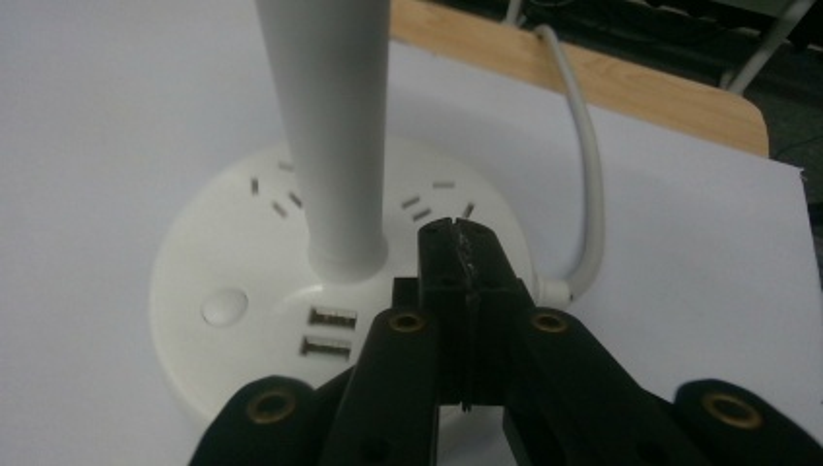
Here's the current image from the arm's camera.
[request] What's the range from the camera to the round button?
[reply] 11.8 cm
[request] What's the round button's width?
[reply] 1.2 cm
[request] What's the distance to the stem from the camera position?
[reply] 8.3 cm
